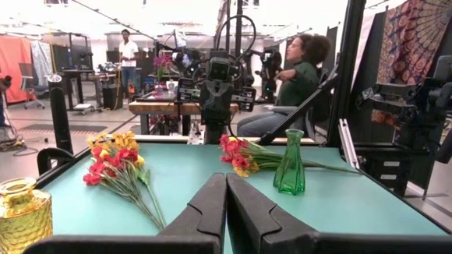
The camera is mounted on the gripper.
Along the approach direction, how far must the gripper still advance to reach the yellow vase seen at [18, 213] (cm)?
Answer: 16.6 cm.
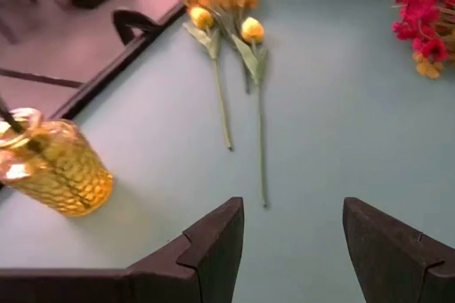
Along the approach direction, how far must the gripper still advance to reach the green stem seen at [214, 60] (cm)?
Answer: 36.2 cm.
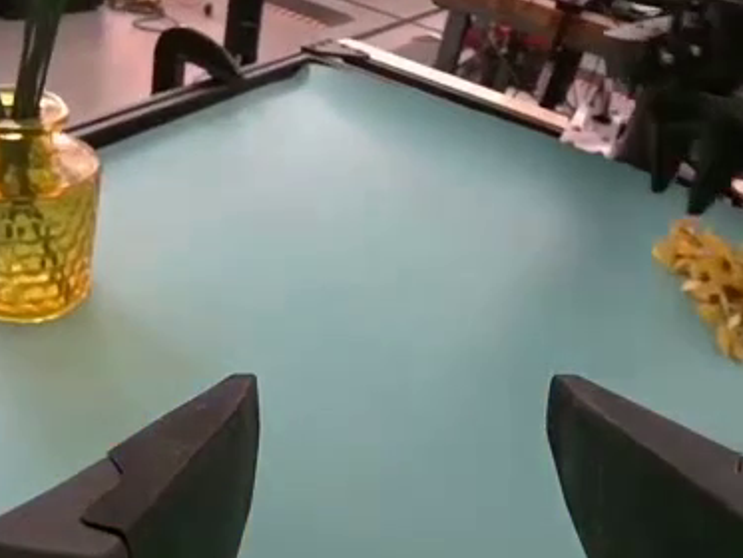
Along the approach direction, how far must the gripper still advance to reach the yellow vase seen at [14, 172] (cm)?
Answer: 18.9 cm.
